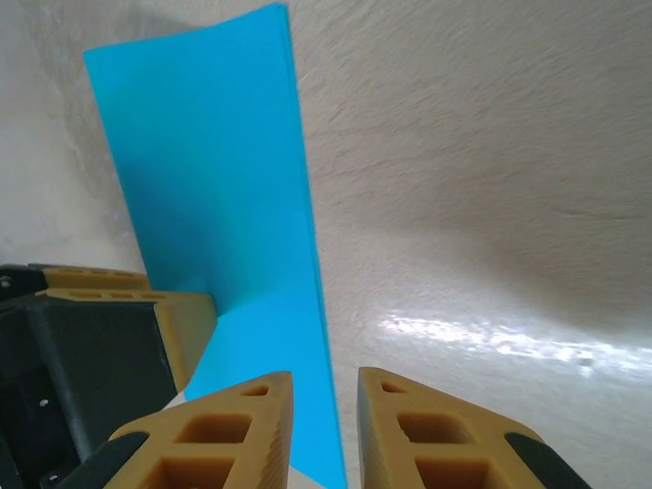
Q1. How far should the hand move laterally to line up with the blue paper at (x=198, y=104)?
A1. left 4.9 centimeters

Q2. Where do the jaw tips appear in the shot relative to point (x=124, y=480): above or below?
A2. above

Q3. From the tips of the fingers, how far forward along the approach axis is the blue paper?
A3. 8.7 centimeters

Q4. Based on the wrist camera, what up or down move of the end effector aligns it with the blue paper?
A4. up 5.1 centimeters

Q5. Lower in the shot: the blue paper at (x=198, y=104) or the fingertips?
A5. the fingertips

